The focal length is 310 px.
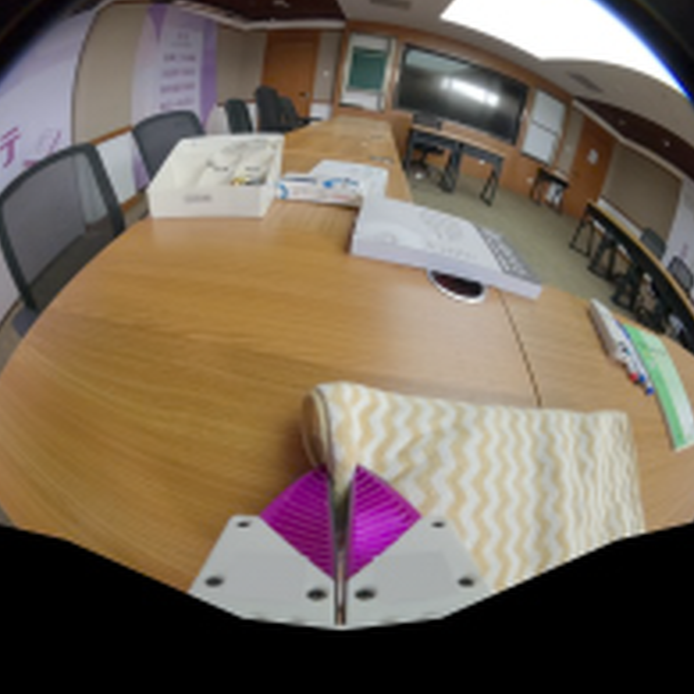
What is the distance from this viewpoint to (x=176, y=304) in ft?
0.947

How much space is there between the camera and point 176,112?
3.078 ft

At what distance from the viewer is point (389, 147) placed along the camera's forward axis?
1.137 m

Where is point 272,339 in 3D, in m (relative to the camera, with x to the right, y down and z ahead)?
(-0.067, -0.007, 0.274)

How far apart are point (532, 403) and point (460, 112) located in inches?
221.49

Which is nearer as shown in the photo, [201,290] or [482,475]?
[482,475]

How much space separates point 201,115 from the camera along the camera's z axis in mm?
2926

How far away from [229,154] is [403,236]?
0.347 meters

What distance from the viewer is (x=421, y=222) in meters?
0.457

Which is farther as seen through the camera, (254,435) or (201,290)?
(201,290)

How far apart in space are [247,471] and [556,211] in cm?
681.7

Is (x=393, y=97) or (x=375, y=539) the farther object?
(x=393, y=97)

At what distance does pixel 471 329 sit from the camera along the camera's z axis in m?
0.326

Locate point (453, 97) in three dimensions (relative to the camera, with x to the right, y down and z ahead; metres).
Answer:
(1.793, -4.129, 3.643)

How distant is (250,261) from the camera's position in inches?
14.08

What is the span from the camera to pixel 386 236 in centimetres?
39.3

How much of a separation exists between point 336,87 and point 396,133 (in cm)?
134.9

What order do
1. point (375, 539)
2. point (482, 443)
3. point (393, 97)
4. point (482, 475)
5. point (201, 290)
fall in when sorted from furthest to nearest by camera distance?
point (393, 97) > point (201, 290) > point (482, 443) > point (482, 475) > point (375, 539)

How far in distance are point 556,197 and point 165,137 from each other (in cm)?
648.5

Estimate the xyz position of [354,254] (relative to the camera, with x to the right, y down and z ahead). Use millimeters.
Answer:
(10, -122, 397)

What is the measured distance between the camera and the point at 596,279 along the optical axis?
261.0 cm

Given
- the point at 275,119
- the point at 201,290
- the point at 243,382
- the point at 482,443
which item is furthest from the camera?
the point at 275,119

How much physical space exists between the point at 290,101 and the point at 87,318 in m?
3.359
